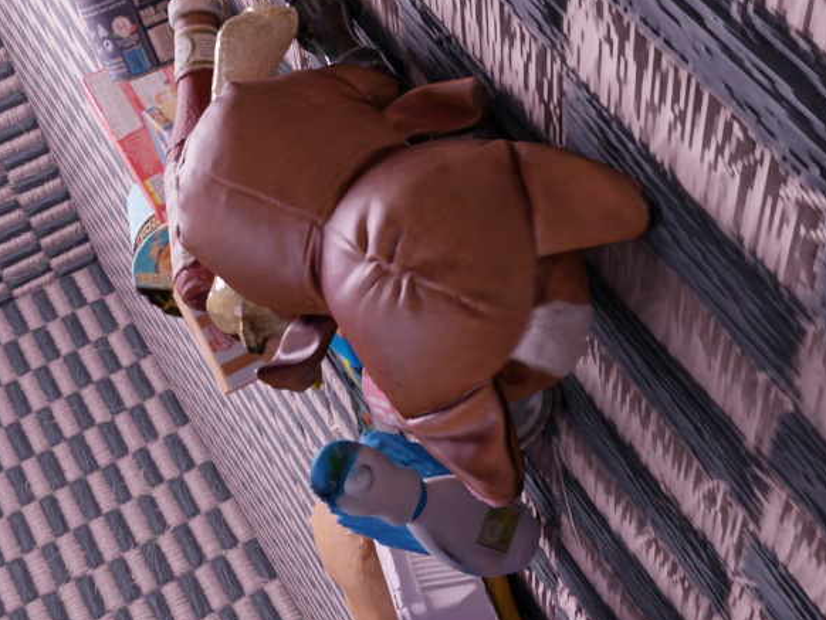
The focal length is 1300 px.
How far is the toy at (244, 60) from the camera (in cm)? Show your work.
Endpoints: (261, 3), (248, 351)
Physical size: about 16.1 cm
Size in pixels = sqrt((261 - 248)^2 + (351 - 3)^2) = 348 px
Depth = focal length * physical size / size in pixels = 1300 * 16.1 / 348 = 60.1 cm
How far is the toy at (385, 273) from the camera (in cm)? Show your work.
Endpoints: (232, 87), (509, 502)
Physical size: about 19.0 cm
Size in pixels = sqrt((509 - 232)^2 + (502 - 87)^2) = 499 px
Depth = focal length * physical size / size in pixels = 1300 * 19.0 / 499 = 49.5 cm
